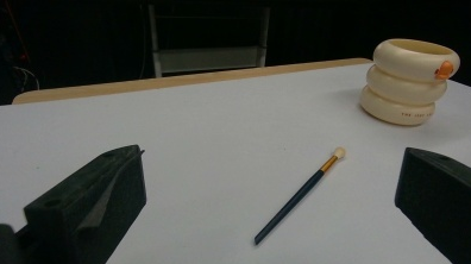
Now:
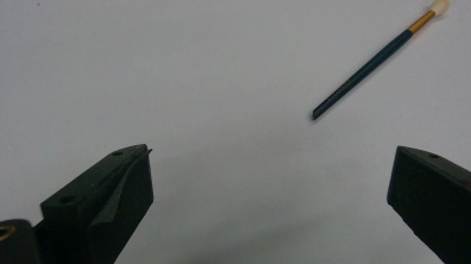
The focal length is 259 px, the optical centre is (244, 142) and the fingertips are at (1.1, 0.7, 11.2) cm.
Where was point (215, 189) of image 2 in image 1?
out of view
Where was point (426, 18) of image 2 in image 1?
[331, 161]
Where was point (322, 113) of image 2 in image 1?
[263, 239]
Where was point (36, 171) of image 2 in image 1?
out of view
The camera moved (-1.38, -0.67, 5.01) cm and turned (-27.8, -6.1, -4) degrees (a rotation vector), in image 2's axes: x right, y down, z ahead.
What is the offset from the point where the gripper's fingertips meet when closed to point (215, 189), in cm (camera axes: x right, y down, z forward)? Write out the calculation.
Match in image 1: out of view, so can't triangulate
Estimated depth ≈ 13.4 cm
Right of the camera = (x - centre x) * depth / focal length = (215 - 244) * 13.4 / 259 = -1.5 cm
Down from the camera = (y - centre y) * depth / focal length = (189 - 142) * 13.4 / 259 = 2.4 cm
From the fingertips = (right, down, depth) - fingertips = (-1.5, 2.4, 13.4) - (1.1, 0.7, 11.2) = (-2.6, 1.7, 2.2) cm
Would the fingertips close on that exact spot? no
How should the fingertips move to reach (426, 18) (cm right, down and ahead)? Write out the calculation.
Match in image 1: (331, 161)
Lens distortion: small
Without the rotation = (331, 161) rotated by (27.8, 6.1, 4) degrees = (375, 35)
Shift in x = 375 - 426 = -51 px
Pixels from centre = 375 - 244 = 131 px
Depth = (focal length * move right - pixels from centre * move ahead) / shift = (259 * (-1.38) - 131 * 5.01) / (-51) = (-357.42 - 656.31) / (-51) = -1013.73 / (-51) = 19.9 cm
Right of the camera ≈ 14.2 cm
Down from the camera ≈ -9.6 cm
From the fingertips = (right, down, depth) - fingertips = (14.2, -9.6, 19.9) - (1.1, 0.7, 11.2) = (13.1, -10.3, 8.7) cm
Would the fingertips close on that exact spot? no
